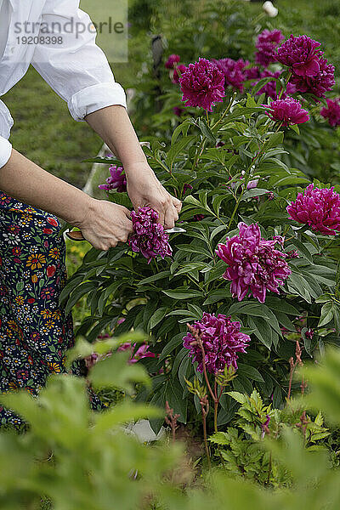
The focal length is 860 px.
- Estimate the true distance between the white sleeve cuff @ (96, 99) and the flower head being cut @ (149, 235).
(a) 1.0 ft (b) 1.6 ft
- (a)
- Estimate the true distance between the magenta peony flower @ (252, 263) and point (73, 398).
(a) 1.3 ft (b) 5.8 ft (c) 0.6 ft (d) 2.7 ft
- (a)
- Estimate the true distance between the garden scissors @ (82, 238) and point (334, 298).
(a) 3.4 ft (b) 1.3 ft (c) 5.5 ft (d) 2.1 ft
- (b)
